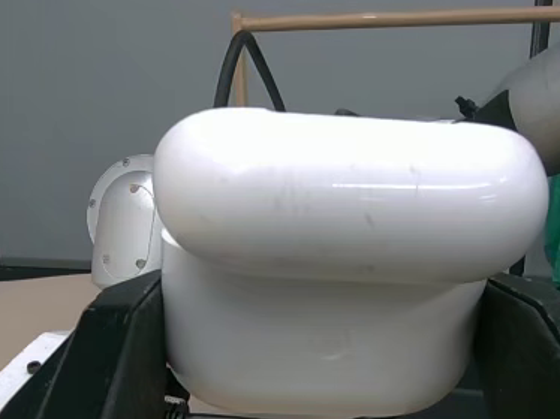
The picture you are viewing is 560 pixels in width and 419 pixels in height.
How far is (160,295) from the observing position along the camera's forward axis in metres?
0.091

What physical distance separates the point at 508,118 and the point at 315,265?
0.952ft

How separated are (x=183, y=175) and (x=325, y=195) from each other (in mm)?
18

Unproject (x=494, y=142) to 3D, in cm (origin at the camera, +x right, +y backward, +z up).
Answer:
(2.8, -7.8, 0.8)

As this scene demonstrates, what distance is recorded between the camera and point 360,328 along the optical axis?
0.087 metres

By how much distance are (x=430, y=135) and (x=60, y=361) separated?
0.054 metres

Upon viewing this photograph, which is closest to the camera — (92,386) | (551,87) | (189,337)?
(92,386)

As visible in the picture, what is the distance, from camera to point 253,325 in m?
0.086

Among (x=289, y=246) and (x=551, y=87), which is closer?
(x=289, y=246)

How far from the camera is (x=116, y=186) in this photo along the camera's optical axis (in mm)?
287

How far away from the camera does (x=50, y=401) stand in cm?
6.3

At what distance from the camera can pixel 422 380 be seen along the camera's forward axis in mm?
90

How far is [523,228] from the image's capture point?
0.242ft

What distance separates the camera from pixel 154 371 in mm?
84

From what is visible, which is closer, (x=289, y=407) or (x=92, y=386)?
(x=92, y=386)

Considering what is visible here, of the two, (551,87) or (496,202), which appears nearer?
(496,202)

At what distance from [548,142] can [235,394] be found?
284 millimetres

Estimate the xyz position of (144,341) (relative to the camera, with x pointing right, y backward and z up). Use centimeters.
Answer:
(-1.9, -8.0, -1.8)

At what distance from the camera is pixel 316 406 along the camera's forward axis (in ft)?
0.294

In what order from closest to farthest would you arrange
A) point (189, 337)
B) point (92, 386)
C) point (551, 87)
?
point (92, 386)
point (189, 337)
point (551, 87)

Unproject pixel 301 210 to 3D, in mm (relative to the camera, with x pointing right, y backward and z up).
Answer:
(3, -72, 0)
